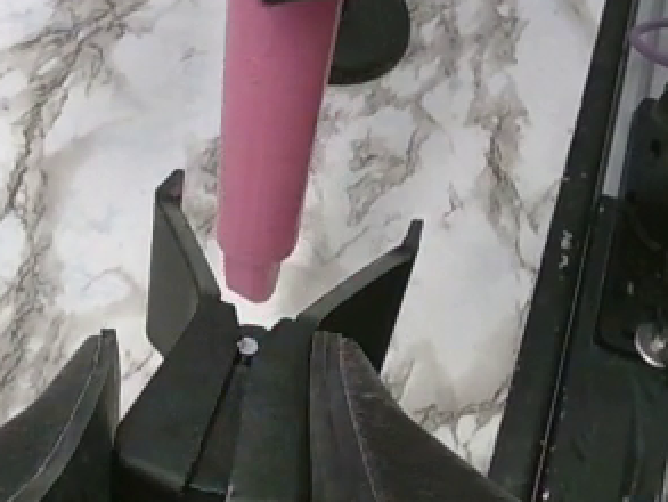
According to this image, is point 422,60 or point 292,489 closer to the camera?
point 292,489

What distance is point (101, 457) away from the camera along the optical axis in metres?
0.093

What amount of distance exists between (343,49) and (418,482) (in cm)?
53.5

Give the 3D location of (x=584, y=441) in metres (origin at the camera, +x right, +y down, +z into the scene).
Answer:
(0.135, 0.103, 0.492)

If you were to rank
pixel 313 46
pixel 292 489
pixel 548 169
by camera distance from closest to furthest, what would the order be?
pixel 292 489 < pixel 313 46 < pixel 548 169

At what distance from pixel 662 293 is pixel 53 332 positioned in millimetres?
352

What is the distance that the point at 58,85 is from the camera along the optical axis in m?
0.560

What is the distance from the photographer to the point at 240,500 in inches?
4.86

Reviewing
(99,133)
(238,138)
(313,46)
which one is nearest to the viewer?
(313,46)

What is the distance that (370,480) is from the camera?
87mm

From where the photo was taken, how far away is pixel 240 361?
0.495 ft

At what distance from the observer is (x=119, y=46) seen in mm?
585

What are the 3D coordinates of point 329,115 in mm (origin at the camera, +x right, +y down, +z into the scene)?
(-4, -88, 583)

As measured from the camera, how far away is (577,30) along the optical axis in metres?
0.663

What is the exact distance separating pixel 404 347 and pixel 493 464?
0.078 m

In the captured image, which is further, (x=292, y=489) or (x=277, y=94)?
(x=277, y=94)

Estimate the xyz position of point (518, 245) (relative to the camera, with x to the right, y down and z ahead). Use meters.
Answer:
(0.111, -0.004, 0.553)

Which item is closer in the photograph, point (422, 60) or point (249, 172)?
point (249, 172)

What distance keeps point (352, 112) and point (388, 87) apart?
36 mm

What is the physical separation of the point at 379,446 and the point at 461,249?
1.489 ft

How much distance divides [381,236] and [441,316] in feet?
0.199

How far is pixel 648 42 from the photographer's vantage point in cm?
66.5

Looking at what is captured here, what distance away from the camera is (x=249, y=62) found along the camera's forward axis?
0.266 meters
